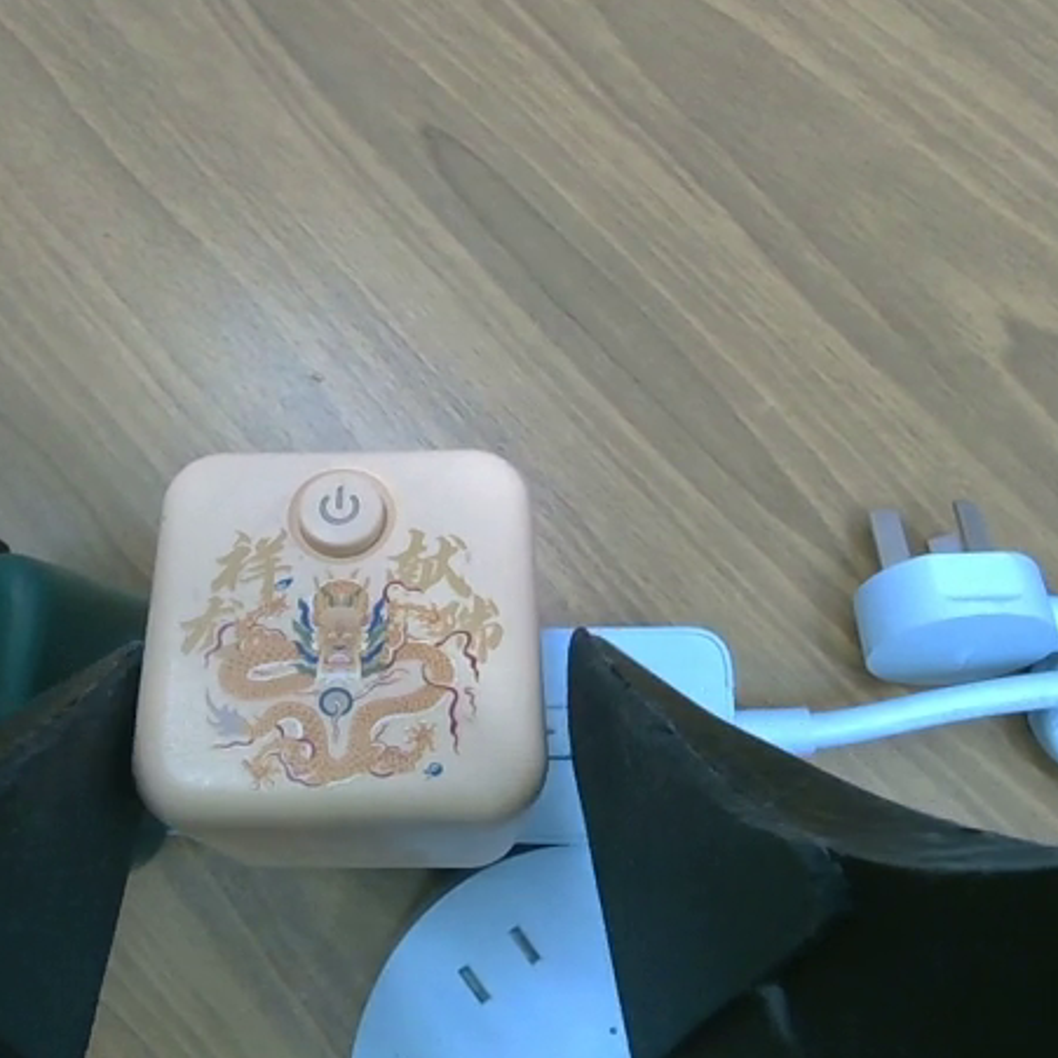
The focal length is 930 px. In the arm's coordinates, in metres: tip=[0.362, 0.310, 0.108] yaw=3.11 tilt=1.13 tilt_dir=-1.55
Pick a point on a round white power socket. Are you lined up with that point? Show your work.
Round white power socket: pixel (496, 1000)
Going straight down, the gripper lands at: (361, 663)
Gap right in the image: about 0.018 m
Gap up in the image: about -0.061 m
Image right, in the arm's axes = (cos(yaw), sin(yaw)) = (cos(3.11), sin(3.11)) = (-1.000, 0.032)
Image up, in the arm's axes = (-sin(yaw), cos(yaw)) = (-0.032, -1.000)
Move = gap right * image right + gap up * image up = 0.018 * (-1.000, 0.032) + (-0.061) * (-0.032, -1.000) = (-0.016, 0.062) m
Goal = tip + move = (0.362, 0.310) + (-0.016, 0.062) = (0.346, 0.372) m
Distance to move = sqrt((-0.016)^2 + 0.062^2) = 0.064 m
Lined up (within 0.02 m)? 0.064 >= 0.02, so no
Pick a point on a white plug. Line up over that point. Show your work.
White plug: pixel (955, 613)
Going straight down, the gripper lands at: (361, 663)
Gap right in the image: about 0.114 m
Gap up in the image: about 0.013 m
Image right, in the arm's axes = (cos(yaw), sin(yaw)) = (cos(3.11), sin(3.11)) = (-1.000, 0.032)
Image up, in the arm's axes = (-sin(yaw), cos(yaw)) = (-0.032, -1.000)
Move = gap right * image right + gap up * image up = 0.114 * (-1.000, 0.032) + 0.013 * (-0.032, -1.000) = (-0.114, -0.009) m
Goal = tip + move = (0.362, 0.310) + (-0.114, -0.009) = (0.248, 0.301) m
Distance to move = sqrt((-0.114)^2 + (-0.009)^2) = 0.114 m
Lined up to begin with (within 0.02 m)? 0.114 >= 0.02, so no
